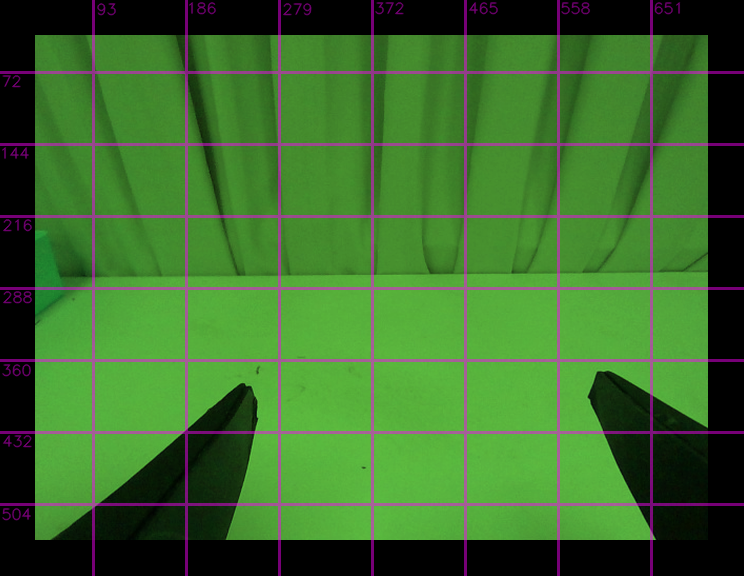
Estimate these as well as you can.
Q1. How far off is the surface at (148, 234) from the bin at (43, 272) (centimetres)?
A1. 16.6 centimetres

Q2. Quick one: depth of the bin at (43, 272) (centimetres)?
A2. 59.5 centimetres

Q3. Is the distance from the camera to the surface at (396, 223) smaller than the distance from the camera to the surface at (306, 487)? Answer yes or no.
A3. no

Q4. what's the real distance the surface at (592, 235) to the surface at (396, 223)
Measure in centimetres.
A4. 28.0 centimetres

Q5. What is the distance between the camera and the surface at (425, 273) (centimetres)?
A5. 64.6 centimetres

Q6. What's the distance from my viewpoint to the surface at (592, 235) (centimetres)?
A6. 59.0 centimetres

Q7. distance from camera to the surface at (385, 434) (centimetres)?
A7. 41.4 centimetres

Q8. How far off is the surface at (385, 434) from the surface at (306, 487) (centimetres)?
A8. 9.1 centimetres

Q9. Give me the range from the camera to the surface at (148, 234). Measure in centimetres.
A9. 58.4 centimetres

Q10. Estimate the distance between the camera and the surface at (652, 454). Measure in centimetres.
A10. 8.0 centimetres

